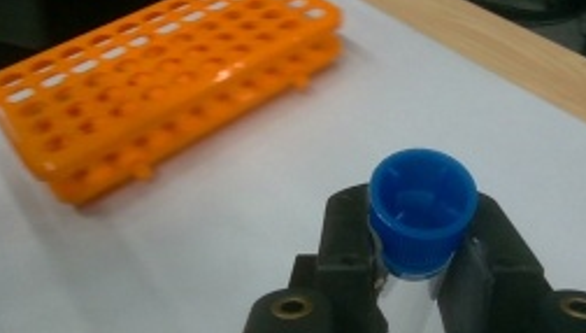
Query: Tell me the distance between the camera and the orange rack @ (168, 73). Round it.
Result: 14 inches
Query: Can you tell if point (68, 224) is more than 7.1 inches away from the camera? Write 1 for yes and 0 for no.
Result: 1
Query: Which lies at a shorter distance from the camera: the blue cap @ (424, 208) or point (1, 266)?
Result: the blue cap @ (424, 208)
